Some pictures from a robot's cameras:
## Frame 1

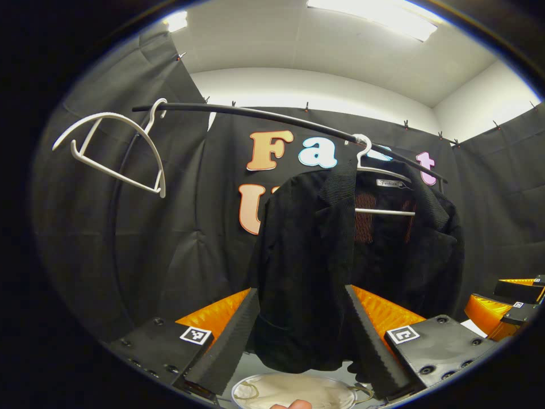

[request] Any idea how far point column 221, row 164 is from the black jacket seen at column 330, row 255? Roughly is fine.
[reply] About 104 cm.
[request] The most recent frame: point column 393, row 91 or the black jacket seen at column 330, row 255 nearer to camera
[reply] The black jacket seen at column 330, row 255.
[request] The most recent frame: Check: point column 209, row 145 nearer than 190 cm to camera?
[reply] Yes.
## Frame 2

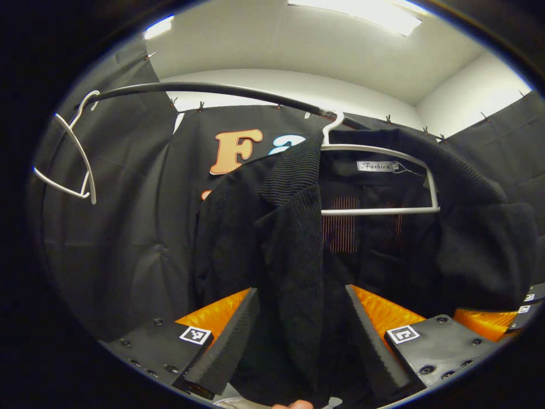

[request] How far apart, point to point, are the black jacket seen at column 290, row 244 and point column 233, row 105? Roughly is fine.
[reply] About 128 cm.
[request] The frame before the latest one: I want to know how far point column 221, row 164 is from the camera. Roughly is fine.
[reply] About 116 cm.
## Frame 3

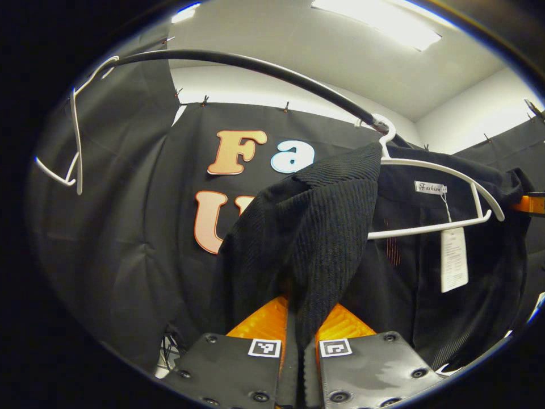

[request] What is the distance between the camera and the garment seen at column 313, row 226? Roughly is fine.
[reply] About 11 cm.
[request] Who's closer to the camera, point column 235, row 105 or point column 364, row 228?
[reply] Point column 364, row 228.
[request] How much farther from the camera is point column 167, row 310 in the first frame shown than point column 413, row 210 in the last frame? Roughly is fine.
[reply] 55 cm.
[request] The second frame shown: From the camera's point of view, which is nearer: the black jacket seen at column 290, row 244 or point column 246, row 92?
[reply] The black jacket seen at column 290, row 244.
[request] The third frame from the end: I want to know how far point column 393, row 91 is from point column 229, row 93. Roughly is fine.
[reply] About 196 cm.
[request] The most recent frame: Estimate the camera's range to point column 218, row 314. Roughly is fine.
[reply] About 16 cm.
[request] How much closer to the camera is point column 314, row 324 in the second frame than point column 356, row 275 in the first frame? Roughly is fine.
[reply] 17 cm.
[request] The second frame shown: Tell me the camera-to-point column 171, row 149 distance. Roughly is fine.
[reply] About 98 cm.
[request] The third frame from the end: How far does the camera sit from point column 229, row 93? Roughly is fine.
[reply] About 145 cm.
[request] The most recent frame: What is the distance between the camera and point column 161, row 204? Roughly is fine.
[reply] About 82 cm.
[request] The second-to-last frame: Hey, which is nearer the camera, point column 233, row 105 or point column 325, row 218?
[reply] Point column 325, row 218.
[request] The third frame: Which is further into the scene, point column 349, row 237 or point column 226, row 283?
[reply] Point column 226, row 283.
